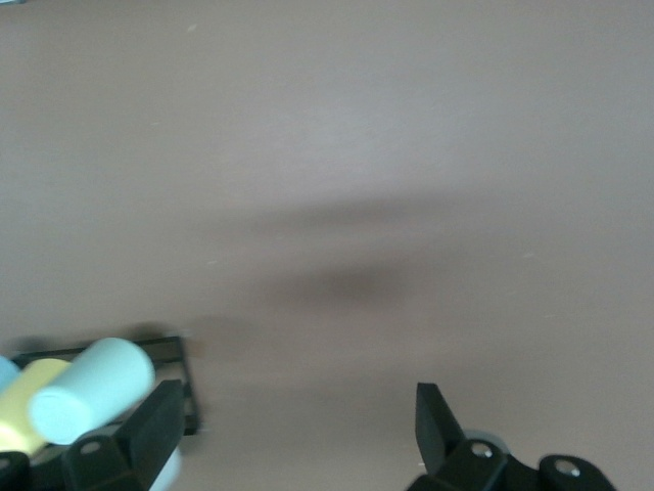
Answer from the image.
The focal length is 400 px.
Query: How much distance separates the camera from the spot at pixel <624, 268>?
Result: 45.0 cm
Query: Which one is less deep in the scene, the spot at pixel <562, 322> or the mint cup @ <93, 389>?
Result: the mint cup @ <93, 389>
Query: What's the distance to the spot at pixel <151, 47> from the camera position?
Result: 42.9 cm
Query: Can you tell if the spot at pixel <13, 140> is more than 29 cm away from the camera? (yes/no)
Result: yes
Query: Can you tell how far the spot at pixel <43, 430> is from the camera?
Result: 34.0 cm
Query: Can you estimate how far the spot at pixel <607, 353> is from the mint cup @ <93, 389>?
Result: 55.9 cm
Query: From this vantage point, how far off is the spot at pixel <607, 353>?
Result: 47.0 cm
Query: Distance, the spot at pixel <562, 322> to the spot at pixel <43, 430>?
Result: 54.4 cm
